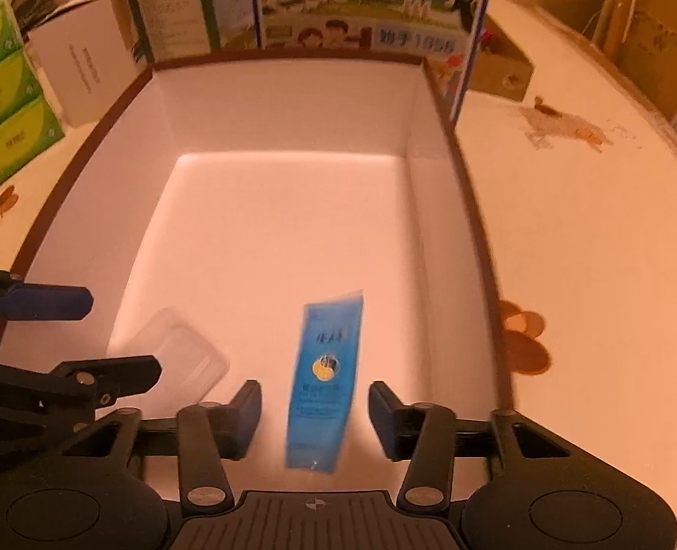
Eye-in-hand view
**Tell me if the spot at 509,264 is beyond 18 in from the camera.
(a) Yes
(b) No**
b

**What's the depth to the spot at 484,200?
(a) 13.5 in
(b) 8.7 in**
a

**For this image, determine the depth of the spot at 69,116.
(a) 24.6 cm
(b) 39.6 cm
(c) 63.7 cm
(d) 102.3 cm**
b

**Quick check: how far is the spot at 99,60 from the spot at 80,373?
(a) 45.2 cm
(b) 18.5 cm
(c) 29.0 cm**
a

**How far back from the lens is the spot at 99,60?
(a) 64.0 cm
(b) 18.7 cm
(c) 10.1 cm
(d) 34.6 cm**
d

